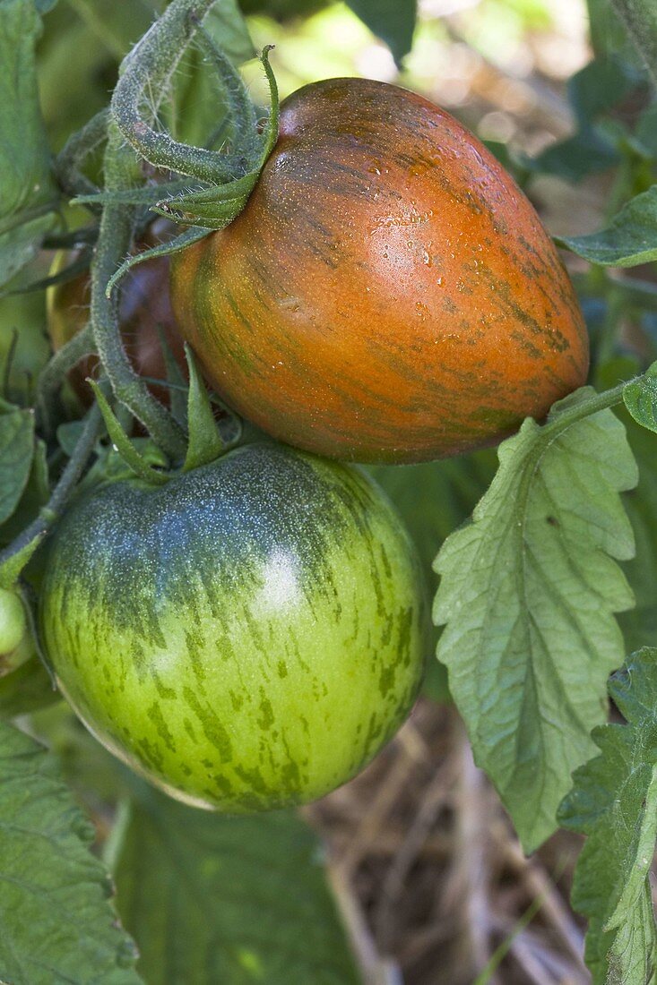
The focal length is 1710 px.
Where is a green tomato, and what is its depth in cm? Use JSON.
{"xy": [237, 624], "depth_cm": 27.9}
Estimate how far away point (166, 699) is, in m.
0.281
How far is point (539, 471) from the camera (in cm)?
29.5
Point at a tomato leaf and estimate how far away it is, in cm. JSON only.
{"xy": [540, 604], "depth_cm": 30.0}
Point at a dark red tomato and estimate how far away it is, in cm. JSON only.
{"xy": [382, 286], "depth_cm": 26.6}
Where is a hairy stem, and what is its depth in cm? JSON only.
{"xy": [108, 306], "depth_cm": 29.3}
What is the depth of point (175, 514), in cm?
28.6
